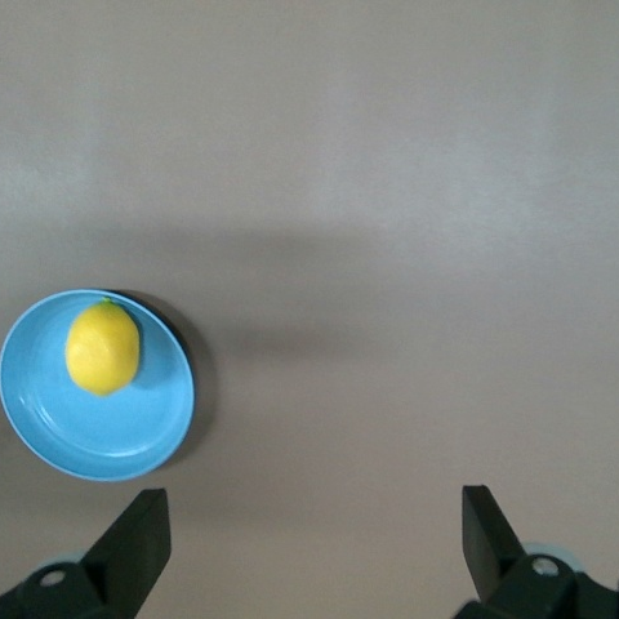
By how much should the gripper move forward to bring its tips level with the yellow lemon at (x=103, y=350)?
About 11.3in.

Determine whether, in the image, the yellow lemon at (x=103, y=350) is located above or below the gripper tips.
Above.

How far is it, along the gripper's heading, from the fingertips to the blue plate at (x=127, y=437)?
About 13.6in.

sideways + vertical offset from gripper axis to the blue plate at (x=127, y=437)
Left 8.6in; down 4.4in.

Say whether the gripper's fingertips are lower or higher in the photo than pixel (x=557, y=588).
Higher.

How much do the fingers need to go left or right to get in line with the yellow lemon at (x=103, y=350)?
Left 8.2in.

